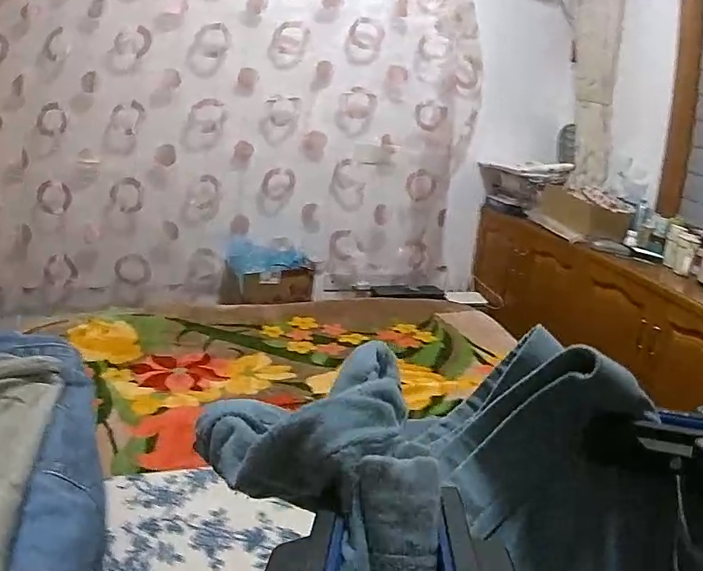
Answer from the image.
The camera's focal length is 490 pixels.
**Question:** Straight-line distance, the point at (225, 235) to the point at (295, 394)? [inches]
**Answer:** approx. 46 inches

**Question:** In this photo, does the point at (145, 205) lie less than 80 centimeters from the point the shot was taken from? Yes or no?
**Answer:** no

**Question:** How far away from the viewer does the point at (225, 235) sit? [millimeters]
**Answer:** approx. 1998 millimeters

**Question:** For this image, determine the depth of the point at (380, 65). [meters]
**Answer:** approx. 1.96 meters

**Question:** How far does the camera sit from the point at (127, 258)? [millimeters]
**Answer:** approx. 1887 millimeters

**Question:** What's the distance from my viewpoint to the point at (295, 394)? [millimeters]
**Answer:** approx. 1007 millimeters

